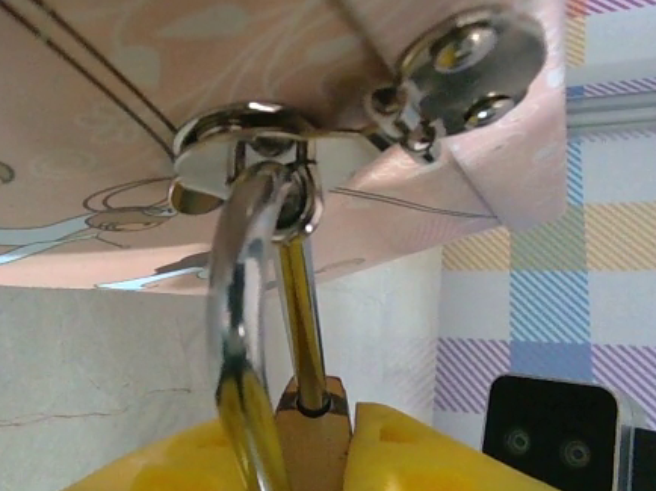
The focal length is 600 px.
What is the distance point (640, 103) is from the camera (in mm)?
748

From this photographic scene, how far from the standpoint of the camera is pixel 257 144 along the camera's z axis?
0.07 metres

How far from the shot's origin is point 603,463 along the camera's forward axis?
177 millimetres

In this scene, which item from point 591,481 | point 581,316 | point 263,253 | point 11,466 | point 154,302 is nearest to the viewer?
point 263,253

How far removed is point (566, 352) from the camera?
0.70 meters

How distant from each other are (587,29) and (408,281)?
1.171 feet

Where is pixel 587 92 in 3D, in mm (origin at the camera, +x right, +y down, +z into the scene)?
(329, -195, 761)

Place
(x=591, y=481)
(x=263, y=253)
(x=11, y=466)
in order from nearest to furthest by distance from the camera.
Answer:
(x=263, y=253) < (x=11, y=466) < (x=591, y=481)

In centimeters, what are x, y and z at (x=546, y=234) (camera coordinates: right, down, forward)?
(27.3, -1.4, 75.7)

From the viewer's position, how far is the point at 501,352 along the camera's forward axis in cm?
72.3

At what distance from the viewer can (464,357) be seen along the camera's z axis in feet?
2.41

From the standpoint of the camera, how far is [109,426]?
0.19 m

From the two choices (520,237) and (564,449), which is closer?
(564,449)

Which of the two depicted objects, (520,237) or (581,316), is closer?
(581,316)

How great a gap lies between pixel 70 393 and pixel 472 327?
63.0 centimetres

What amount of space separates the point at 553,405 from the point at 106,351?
0.14 metres

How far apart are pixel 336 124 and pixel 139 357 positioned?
14.9 cm

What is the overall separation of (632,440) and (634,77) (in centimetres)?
66.5

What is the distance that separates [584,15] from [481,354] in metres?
0.40

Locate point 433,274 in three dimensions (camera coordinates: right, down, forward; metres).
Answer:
(0.116, 0.031, 0.668)

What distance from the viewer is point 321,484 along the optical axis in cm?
7.9

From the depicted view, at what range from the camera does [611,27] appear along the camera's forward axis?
25.67 inches
